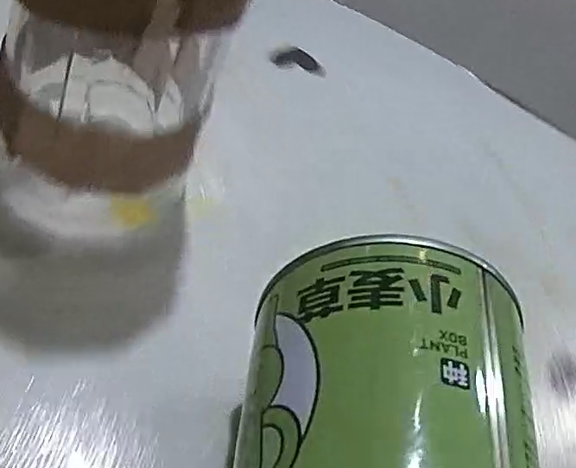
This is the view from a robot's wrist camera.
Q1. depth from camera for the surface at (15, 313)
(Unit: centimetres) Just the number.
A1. 18.8

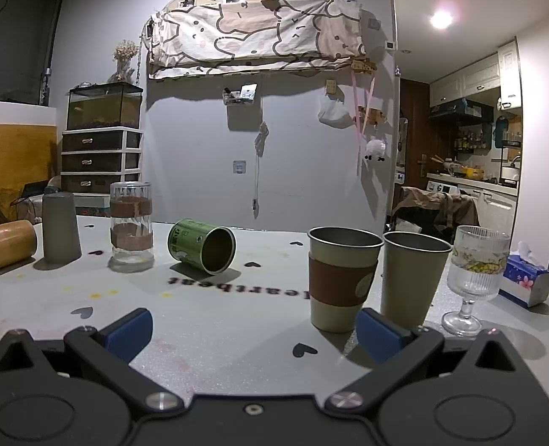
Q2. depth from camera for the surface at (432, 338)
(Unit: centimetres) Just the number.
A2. 8.1

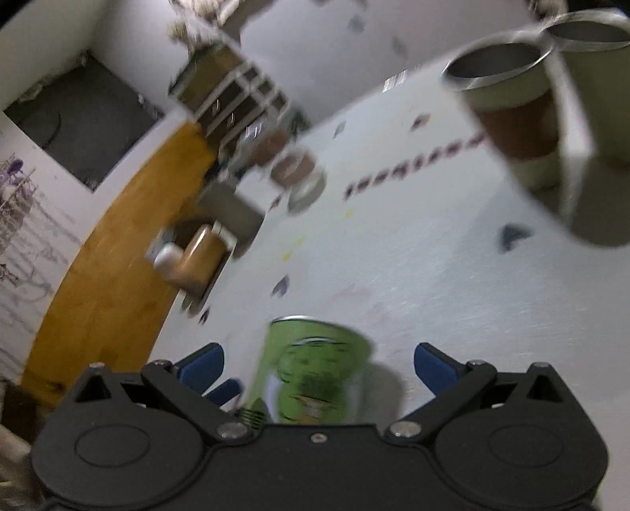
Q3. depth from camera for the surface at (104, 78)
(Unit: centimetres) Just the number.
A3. 115.8

